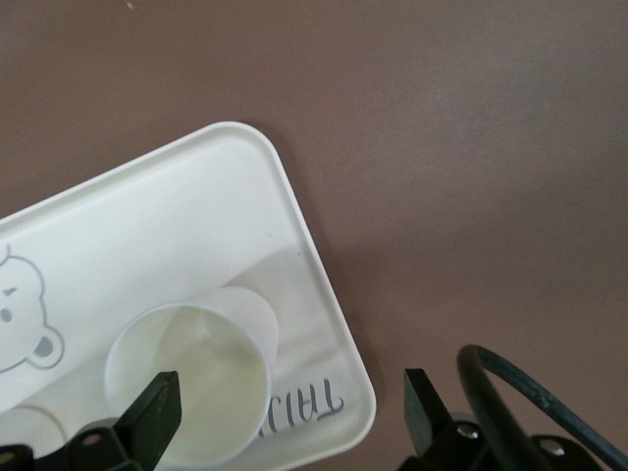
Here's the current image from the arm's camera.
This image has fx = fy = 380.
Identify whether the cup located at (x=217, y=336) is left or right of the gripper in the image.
left
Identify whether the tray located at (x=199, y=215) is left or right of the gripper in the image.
left
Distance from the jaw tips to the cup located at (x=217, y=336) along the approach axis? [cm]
8.3
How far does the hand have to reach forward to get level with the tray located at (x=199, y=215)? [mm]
91
